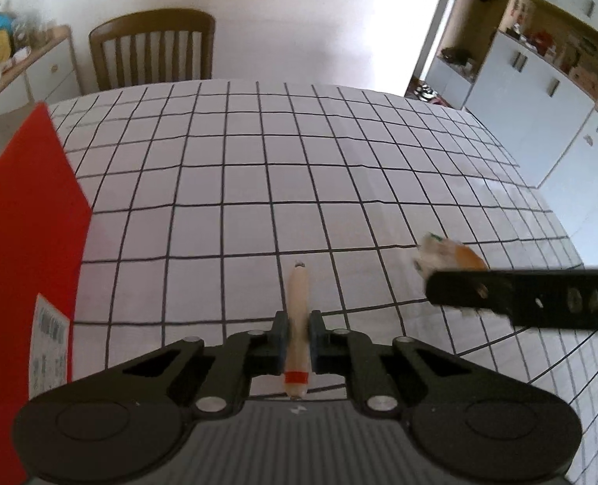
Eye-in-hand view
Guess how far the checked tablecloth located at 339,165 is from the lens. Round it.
around 26cm
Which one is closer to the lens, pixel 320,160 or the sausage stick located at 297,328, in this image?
the sausage stick located at 297,328
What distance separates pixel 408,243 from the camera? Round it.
around 22cm
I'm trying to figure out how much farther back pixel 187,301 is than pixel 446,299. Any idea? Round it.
around 6cm
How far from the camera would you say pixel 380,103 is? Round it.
around 35cm
